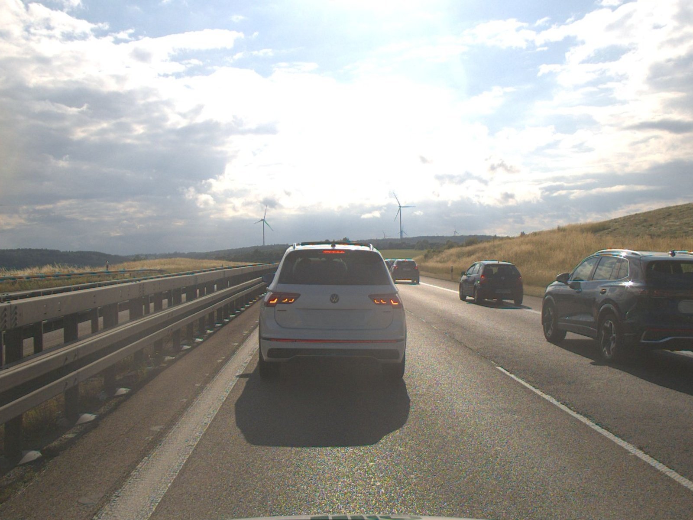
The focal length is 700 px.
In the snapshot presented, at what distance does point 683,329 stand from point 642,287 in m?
0.73

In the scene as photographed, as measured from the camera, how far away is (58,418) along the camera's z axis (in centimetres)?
701

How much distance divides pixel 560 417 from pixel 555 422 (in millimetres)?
138

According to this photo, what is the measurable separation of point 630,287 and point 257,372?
17.5 ft

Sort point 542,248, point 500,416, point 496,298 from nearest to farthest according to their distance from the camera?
1. point 500,416
2. point 496,298
3. point 542,248

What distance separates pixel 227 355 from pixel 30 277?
105 ft

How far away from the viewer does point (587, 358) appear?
10906mm

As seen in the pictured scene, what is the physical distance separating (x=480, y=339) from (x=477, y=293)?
38.1 ft

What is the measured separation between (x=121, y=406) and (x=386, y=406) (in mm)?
2837

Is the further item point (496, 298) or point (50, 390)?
point (496, 298)

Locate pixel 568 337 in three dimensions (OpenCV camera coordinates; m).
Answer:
(4.03, 1.35, 12.83)

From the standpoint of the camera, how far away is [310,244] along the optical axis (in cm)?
824

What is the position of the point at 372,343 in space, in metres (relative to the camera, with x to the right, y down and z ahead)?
(0.29, 0.90, 7.90)

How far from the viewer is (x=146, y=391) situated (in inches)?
327

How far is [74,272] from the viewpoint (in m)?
46.0

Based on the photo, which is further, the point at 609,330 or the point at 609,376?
the point at 609,330

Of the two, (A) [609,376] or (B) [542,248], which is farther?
(B) [542,248]

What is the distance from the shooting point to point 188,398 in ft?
24.8

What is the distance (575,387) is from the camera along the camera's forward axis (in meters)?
8.37

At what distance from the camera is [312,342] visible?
7836mm

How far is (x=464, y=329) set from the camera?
15029 mm

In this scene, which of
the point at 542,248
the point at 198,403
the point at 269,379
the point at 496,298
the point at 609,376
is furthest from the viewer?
the point at 542,248

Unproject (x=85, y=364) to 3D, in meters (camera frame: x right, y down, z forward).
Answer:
(-2.30, 0.87, 6.09)
